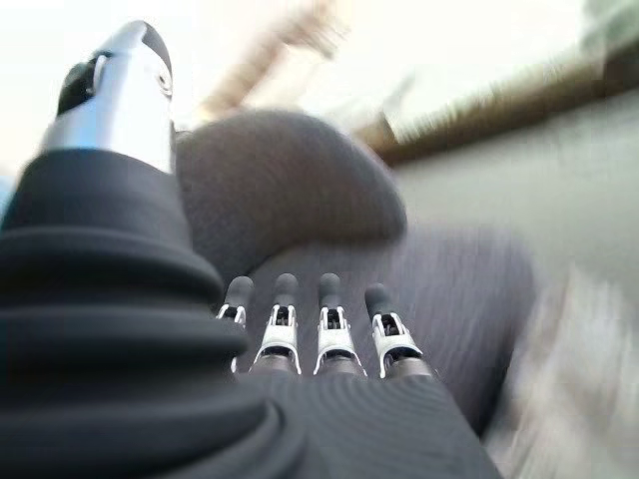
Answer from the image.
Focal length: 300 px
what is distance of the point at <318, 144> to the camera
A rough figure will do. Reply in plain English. Roughly 52 centimetres from the viewpoint.
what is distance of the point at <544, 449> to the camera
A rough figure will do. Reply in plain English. Roughly 27 centimetres from the viewpoint.
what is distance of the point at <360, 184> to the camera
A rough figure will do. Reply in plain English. Roughly 51 centimetres from the viewpoint.
